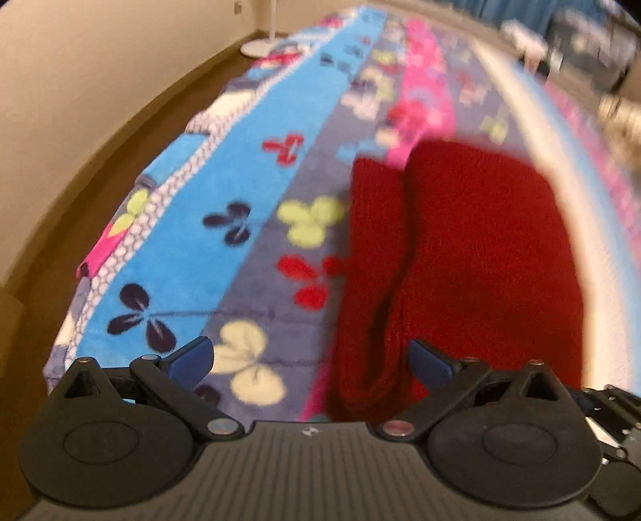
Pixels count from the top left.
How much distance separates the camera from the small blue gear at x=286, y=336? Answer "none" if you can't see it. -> none
100 millimetres — is the spot at pixel x=140, y=217 closer than that to the camera? Write 1 for yes and 0 for no. -> 0
Which has the lower depth value, the spot at pixel x=357, y=394 or the colourful butterfly-patterned blanket at x=240, y=192? Answer "none" if you can't see it. -> The spot at pixel x=357, y=394
Could you estimate how far the red knitted garment at x=460, y=261 is from the camera? Answer "none" if you can't see it. -> 193 millimetres
